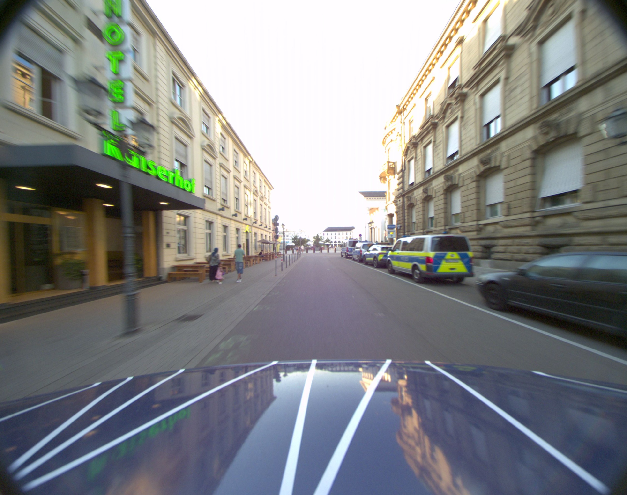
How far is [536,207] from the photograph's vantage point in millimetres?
10507

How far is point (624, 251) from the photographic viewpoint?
7.33 metres

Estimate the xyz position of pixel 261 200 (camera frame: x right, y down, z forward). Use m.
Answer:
(-6.95, -6.44, 28.67)

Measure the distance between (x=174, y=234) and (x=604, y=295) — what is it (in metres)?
13.5

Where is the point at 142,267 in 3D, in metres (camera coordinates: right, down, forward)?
(-7.40, 0.76, 9.47)

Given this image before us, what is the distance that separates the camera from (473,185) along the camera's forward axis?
47.3 ft

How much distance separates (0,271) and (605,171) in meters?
18.0

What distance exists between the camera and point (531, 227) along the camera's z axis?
10594mm

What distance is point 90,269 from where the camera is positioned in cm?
710

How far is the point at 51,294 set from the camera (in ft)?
23.2

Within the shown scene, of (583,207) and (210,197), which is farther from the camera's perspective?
(210,197)

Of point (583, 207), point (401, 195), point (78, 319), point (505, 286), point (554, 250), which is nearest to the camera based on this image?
point (505, 286)

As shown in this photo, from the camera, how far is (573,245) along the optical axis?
28.9 ft

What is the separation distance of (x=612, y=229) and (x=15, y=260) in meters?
19.0

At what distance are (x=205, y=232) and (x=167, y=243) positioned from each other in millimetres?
3877

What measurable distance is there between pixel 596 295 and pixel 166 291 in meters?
11.5

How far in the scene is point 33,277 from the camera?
22.3ft

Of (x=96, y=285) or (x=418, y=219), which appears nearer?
(x=96, y=285)

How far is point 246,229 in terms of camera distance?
22.4 m

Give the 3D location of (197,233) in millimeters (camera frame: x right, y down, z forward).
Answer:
(-6872, -974, 12870)

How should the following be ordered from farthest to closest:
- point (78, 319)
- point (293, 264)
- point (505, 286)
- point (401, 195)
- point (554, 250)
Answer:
point (401, 195)
point (293, 264)
point (554, 250)
point (78, 319)
point (505, 286)

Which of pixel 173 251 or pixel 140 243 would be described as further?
pixel 173 251

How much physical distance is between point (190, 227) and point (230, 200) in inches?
273
